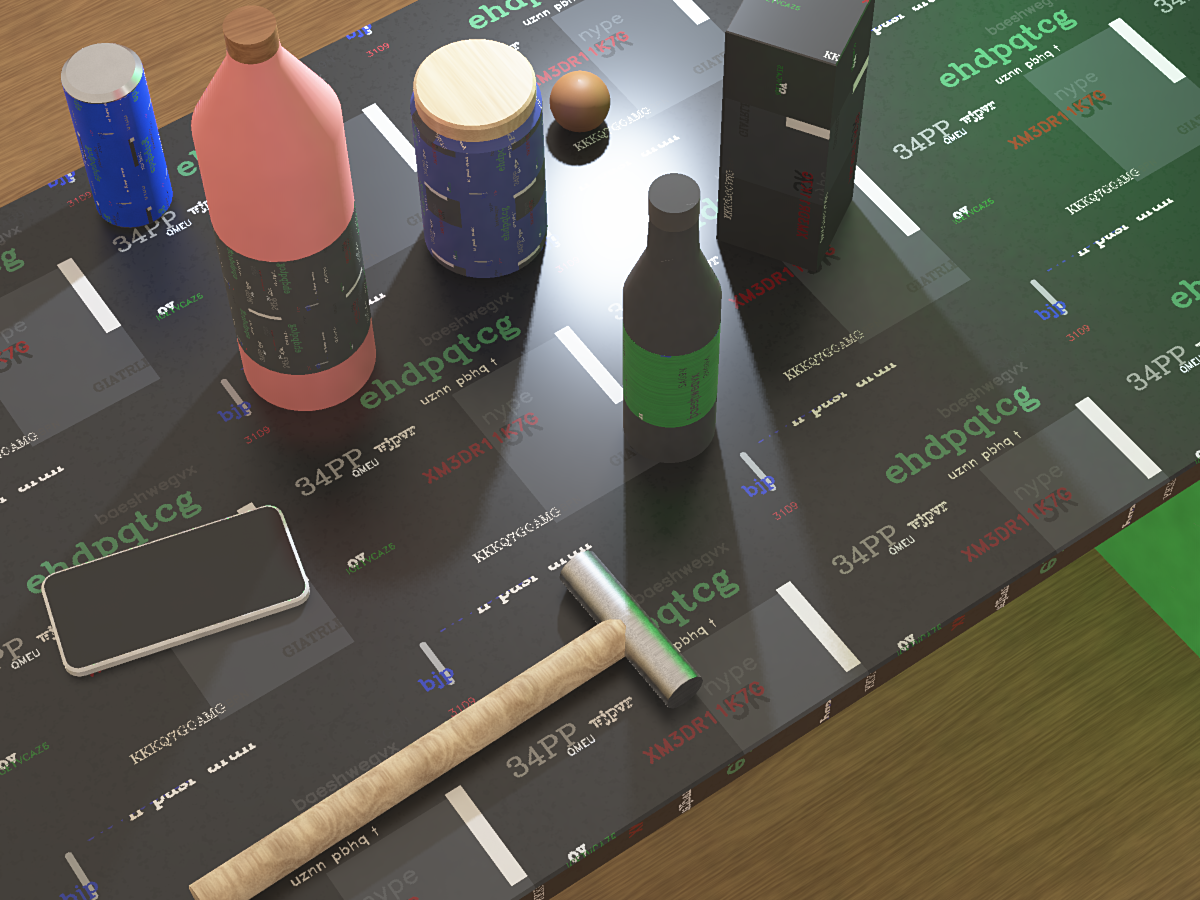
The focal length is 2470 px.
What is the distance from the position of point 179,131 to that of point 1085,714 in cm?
107.8

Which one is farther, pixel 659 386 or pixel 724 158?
pixel 724 158

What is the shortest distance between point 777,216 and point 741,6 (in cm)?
16.4

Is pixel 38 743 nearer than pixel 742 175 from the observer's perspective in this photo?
Yes

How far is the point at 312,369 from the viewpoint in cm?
157.2

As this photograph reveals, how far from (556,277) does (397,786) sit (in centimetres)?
40.2

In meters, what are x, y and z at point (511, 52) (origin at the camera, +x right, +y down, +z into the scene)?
(-0.057, -0.254, 1.578)

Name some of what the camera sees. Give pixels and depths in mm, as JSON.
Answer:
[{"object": "bottle", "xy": [671, 331], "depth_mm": 1467}, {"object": "jar", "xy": [480, 158], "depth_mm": 1561}]

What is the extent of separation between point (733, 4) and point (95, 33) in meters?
1.264

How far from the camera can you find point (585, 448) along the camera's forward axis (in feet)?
5.212

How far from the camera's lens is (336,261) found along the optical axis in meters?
1.503

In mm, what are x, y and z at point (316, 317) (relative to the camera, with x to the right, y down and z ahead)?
(-176, -82, 1531)

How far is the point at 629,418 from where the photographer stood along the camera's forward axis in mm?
1566

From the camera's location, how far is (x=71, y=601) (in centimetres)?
151.8

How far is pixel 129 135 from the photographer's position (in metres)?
1.619

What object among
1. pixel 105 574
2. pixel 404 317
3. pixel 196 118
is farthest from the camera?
pixel 404 317

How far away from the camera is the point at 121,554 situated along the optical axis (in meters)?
1.537

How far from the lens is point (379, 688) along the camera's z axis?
4.891 feet
